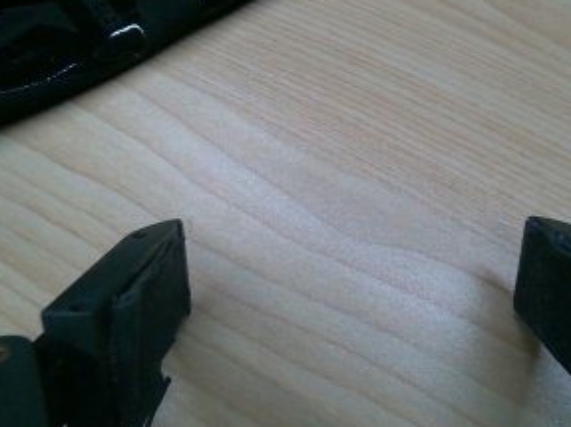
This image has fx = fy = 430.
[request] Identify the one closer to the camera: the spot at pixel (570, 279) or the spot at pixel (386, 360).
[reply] spot at pixel (570, 279)
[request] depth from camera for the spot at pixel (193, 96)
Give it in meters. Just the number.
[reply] 0.138
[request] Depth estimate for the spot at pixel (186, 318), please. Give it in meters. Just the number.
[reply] 0.104
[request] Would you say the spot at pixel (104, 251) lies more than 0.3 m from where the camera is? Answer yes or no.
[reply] No
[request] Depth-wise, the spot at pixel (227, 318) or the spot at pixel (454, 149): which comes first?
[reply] spot at pixel (227, 318)
